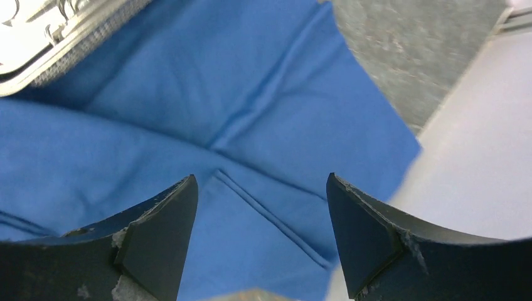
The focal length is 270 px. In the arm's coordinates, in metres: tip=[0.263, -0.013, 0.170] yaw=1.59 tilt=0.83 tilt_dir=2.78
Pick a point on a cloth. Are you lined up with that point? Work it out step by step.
Cloth: pixel (226, 94)
Where the gripper would land if lowered straight down: (210, 149)
Gap right in the image: about 0.020 m
Gap up in the image: about 0.059 m
Image right, in the arm's axes = (cos(yaw), sin(yaw)) = (cos(1.59), sin(1.59)) = (-0.019, 1.000)
Image up, in the arm's axes = (-sin(yaw), cos(yaw)) = (-1.000, -0.019)
Move = gap right * image right + gap up * image up = 0.020 * (-0.019, 1.000) + 0.059 * (-1.000, -0.019) = (-0.059, 0.019) m
Goal = tip + move = (0.263, -0.013) + (-0.059, 0.019) = (0.204, 0.006) m
Length of the move = sqrt((-0.059)^2 + 0.019^2) = 0.062 m
Lined up (within 0.02 m)? 0.062 >= 0.02, so no
